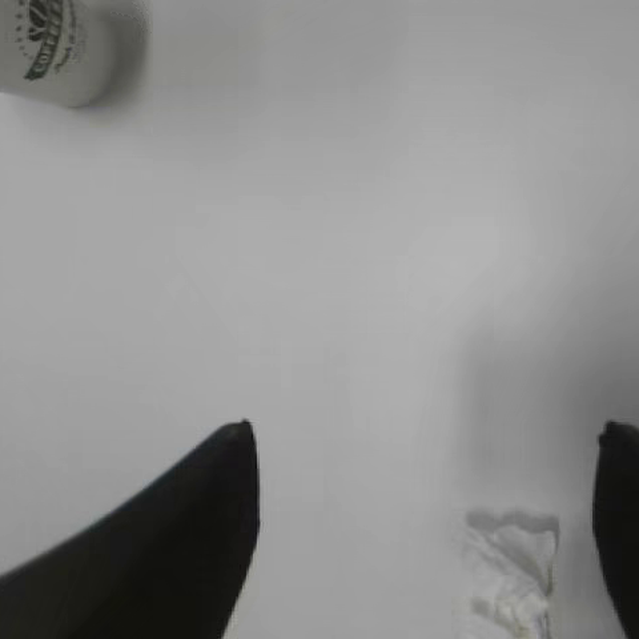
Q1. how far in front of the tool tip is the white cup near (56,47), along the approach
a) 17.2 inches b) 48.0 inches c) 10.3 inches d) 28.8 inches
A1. c

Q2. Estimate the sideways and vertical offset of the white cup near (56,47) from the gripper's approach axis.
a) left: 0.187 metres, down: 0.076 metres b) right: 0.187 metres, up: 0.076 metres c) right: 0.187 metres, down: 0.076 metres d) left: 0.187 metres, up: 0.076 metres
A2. d

